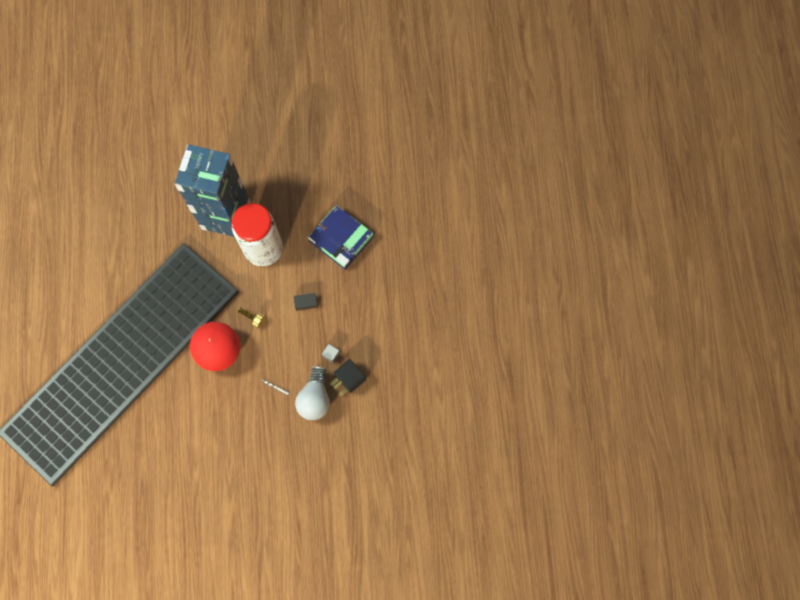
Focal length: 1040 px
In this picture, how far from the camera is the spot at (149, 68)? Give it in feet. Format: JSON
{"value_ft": 6.2}
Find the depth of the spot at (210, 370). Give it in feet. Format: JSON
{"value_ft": 5.5}
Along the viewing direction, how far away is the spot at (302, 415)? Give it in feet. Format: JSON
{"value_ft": 5.5}
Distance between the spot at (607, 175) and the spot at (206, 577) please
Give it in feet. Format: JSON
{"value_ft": 3.1}
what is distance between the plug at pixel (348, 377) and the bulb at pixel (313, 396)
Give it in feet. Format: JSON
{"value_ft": 0.2}
